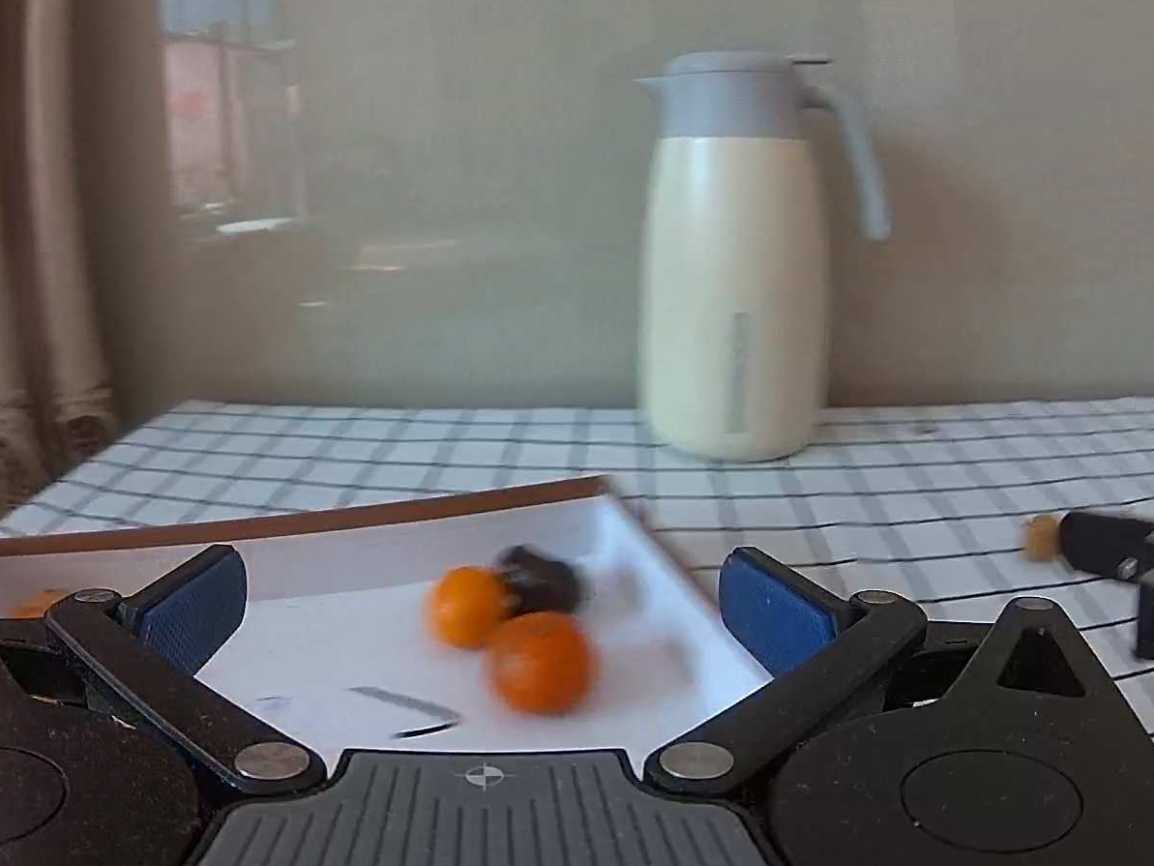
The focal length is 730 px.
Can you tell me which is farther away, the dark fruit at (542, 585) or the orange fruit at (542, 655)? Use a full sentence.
Of the dark fruit at (542, 585) and the orange fruit at (542, 655), the more remote from the camera is the dark fruit.

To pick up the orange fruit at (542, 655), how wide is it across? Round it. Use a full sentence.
From the image, the width of the orange fruit at (542, 655) is estimated at 0.04 meters.

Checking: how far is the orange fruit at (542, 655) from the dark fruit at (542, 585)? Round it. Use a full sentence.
In the real scene, the orange fruit at (542, 655) and the dark fruit at (542, 585) are separated by 0.06 meters, point to point.

